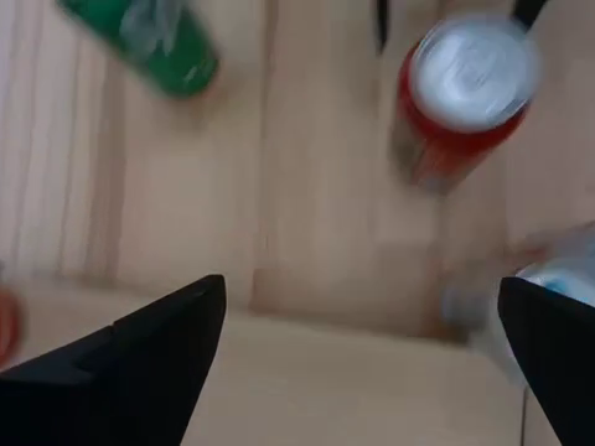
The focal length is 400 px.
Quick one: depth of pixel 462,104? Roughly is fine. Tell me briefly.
7 inches, roughly.

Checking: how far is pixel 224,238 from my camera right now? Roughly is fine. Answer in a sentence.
I'd estimate 12 inches.

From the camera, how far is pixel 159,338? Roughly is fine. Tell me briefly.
Roughly 3 inches.

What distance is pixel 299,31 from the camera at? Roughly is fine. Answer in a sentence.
It's 13 inches away.

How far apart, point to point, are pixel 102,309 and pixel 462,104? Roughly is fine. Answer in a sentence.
The distance is about 10 inches.

